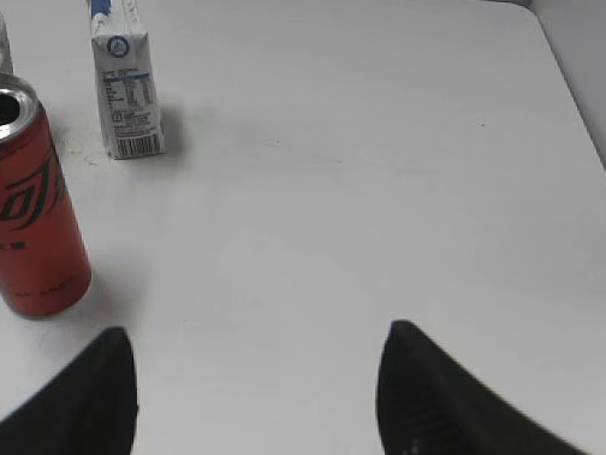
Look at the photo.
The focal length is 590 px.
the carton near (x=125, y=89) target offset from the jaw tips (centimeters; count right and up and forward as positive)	-9, +0, +32
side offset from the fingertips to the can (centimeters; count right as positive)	-12
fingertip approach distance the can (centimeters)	18
